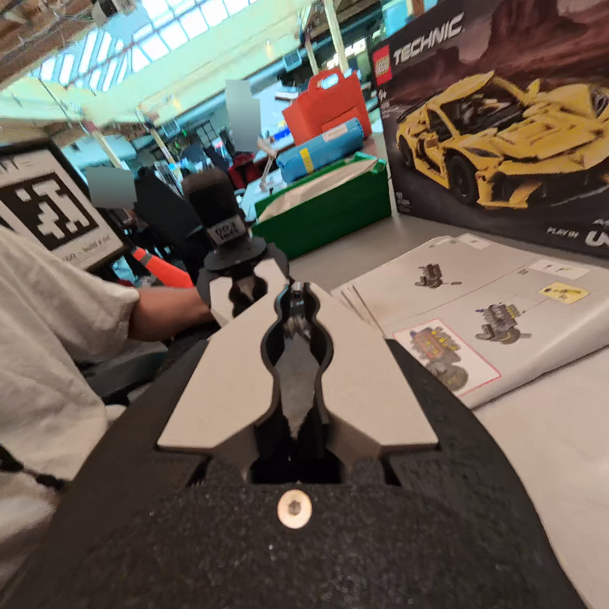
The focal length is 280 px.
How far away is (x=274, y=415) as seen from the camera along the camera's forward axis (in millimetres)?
71

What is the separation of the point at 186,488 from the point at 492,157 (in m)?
0.43

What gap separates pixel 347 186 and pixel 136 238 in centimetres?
336.4

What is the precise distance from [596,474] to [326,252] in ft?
1.55

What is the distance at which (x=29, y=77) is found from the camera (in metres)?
4.61

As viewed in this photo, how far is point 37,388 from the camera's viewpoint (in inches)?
12.44

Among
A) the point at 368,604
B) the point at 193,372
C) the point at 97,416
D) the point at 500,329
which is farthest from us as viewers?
the point at 97,416

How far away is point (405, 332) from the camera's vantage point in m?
0.31

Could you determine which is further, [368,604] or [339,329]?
[339,329]

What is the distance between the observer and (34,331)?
13.55 inches

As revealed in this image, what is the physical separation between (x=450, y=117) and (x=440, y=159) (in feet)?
0.18

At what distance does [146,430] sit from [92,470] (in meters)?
0.01

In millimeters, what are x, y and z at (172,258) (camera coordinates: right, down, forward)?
(-1784, -611, 3794)

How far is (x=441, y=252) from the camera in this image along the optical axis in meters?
0.41

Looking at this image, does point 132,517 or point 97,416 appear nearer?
point 132,517

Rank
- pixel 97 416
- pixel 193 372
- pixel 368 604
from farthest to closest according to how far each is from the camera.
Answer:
pixel 97 416
pixel 193 372
pixel 368 604

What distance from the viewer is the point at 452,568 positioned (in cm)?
4.2

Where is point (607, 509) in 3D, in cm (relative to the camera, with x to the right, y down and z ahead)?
(16.5, 11.2, 15.2)

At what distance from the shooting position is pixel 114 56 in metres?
5.06

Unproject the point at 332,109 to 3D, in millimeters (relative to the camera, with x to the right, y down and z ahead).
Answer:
(124, -856, 1282)

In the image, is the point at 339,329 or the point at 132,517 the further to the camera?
the point at 339,329

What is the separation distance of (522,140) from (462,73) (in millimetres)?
105

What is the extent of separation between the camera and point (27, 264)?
36.5 centimetres
